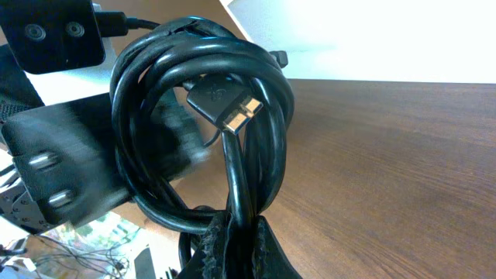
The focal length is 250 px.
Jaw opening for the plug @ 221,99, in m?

0.017 m.

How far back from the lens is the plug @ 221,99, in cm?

8.8 cm.

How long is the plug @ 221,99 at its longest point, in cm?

2.3 cm.

